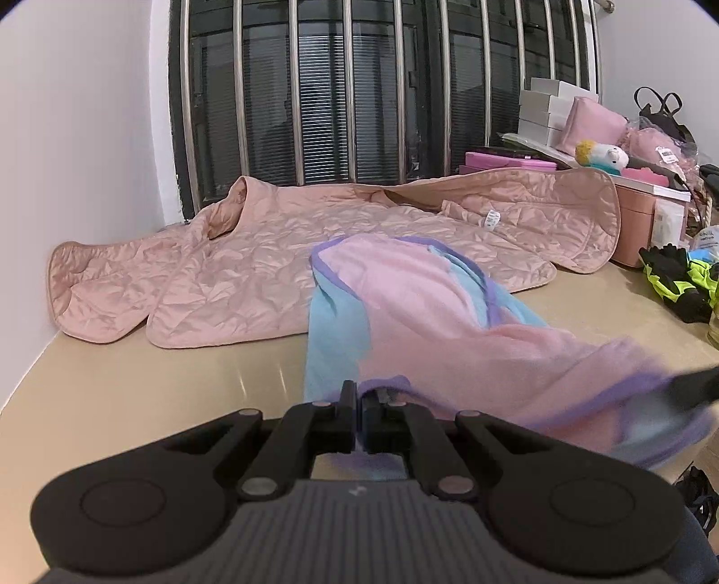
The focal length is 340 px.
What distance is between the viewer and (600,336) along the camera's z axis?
11.13 inches

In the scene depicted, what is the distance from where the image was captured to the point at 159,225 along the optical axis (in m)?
0.78

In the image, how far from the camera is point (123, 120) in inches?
20.69

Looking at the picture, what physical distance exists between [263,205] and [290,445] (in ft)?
2.29

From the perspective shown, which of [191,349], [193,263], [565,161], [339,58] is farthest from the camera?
[339,58]

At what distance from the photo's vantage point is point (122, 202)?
562 mm

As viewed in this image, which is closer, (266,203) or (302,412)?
(302,412)

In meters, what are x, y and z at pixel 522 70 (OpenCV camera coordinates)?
(0.491, -0.709, 0.736)

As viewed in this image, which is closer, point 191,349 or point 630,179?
point 191,349

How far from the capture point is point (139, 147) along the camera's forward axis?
629 mm

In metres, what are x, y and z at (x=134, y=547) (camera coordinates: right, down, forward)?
(-0.036, 0.039, 0.034)

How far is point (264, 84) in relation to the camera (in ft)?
2.23

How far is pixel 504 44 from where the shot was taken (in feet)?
2.33

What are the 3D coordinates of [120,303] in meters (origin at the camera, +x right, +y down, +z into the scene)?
(-0.320, -0.004, 0.368)

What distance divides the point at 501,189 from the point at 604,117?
0.38m

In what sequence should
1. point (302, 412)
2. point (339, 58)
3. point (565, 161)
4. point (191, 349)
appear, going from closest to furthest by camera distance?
point (302, 412)
point (191, 349)
point (565, 161)
point (339, 58)

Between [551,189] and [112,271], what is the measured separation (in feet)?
2.72

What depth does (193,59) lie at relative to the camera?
2.043 ft

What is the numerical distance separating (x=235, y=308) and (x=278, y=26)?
0.78 m

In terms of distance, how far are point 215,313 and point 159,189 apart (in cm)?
68.4

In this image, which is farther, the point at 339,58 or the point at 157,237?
the point at 339,58

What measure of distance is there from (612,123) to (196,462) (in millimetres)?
972

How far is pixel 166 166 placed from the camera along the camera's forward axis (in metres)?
0.75
